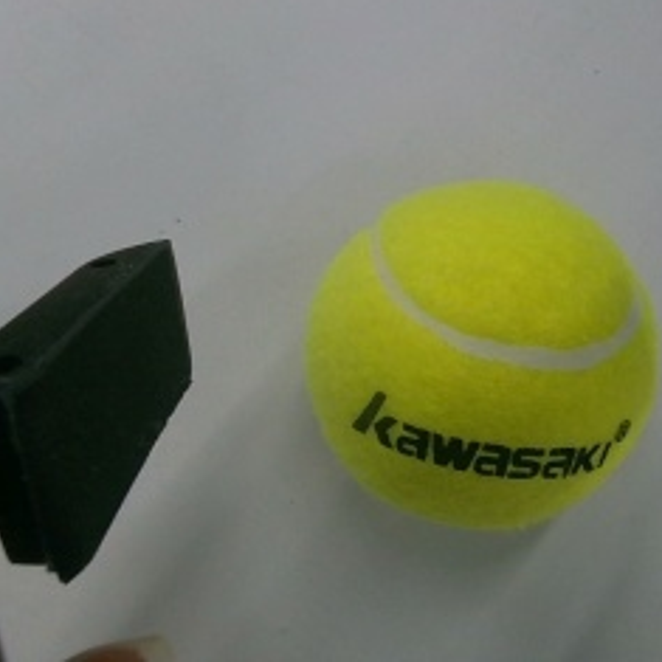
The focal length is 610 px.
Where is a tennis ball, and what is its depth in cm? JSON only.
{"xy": [483, 336], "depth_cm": 9.0}
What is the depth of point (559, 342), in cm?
9.1
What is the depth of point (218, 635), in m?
0.130
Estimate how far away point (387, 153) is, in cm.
16.7
